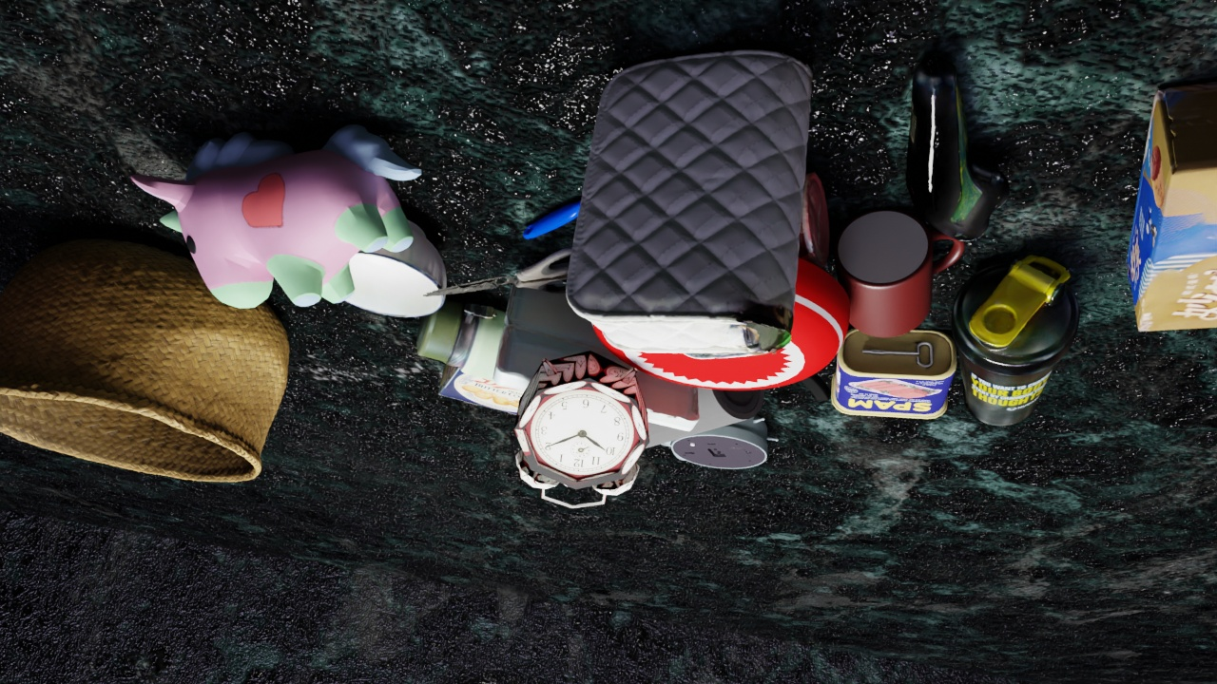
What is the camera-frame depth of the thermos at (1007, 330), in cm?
77.4
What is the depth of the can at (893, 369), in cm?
88.0
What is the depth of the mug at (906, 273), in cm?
70.3
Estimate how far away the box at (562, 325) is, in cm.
83.9
